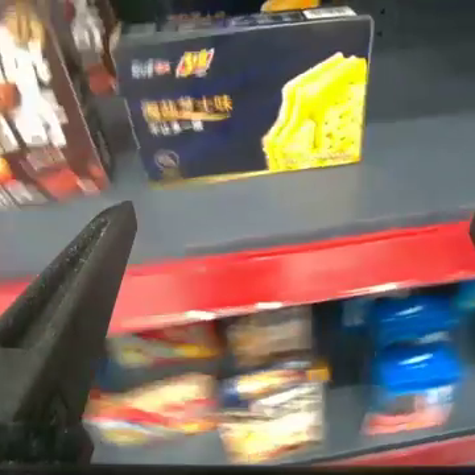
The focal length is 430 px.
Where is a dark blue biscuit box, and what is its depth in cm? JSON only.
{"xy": [244, 85], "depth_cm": 27.4}
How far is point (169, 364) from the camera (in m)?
0.578
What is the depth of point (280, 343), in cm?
57.5
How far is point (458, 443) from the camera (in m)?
0.576
